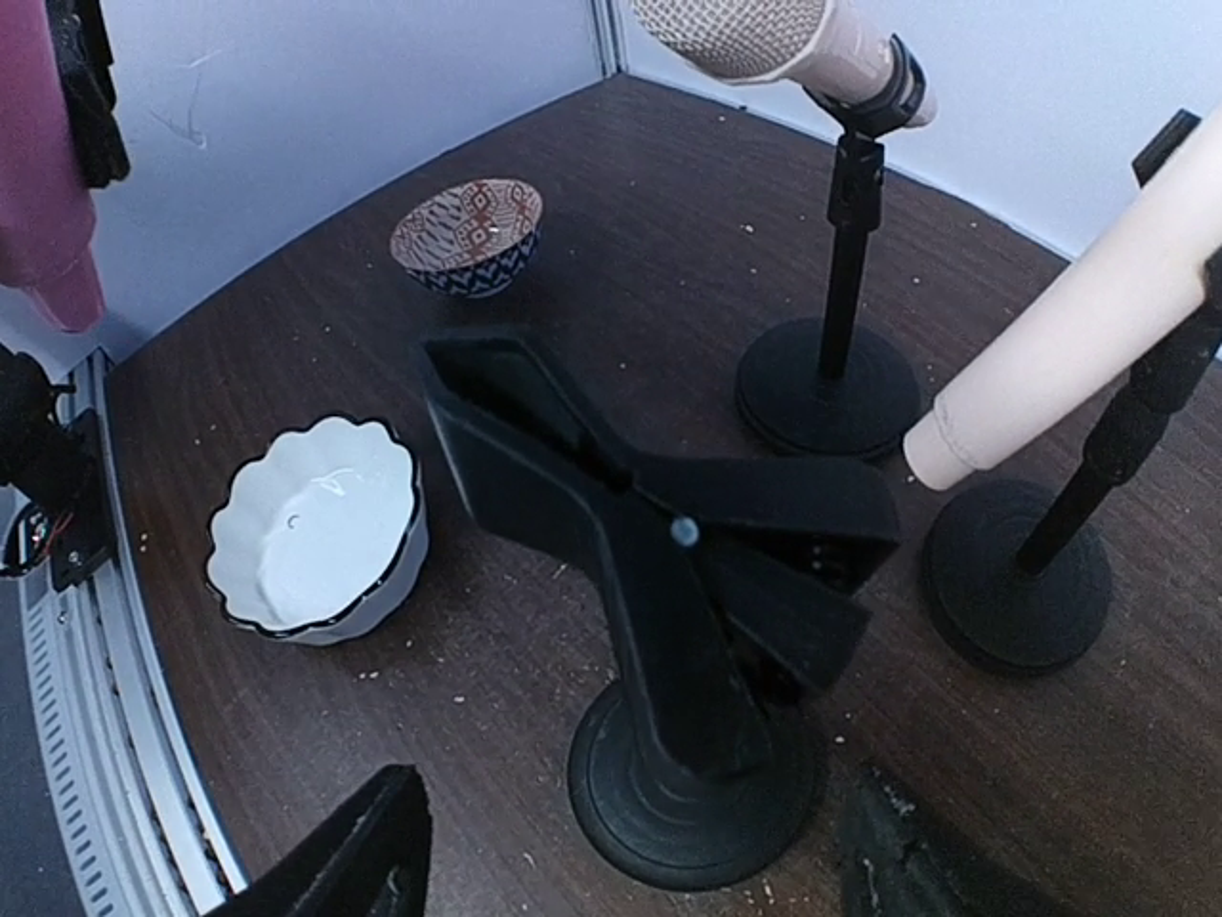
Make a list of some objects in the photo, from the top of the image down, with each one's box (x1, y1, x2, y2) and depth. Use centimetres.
white mesh microphone: [632, 0, 936, 126], 13.9 cm
white cylindrical tube: [903, 109, 1222, 491], 12.2 cm
patterned bowl: [390, 178, 542, 298], 50.0 cm
black round stand: [735, 319, 920, 460], 36.3 cm
black plastic clamp holder: [422, 331, 899, 890], 8.2 cm
white scalloped bowl: [206, 416, 428, 646], 35.2 cm
black round stand: [922, 481, 1111, 676], 26.8 cm
black round stand: [567, 682, 827, 892], 23.4 cm

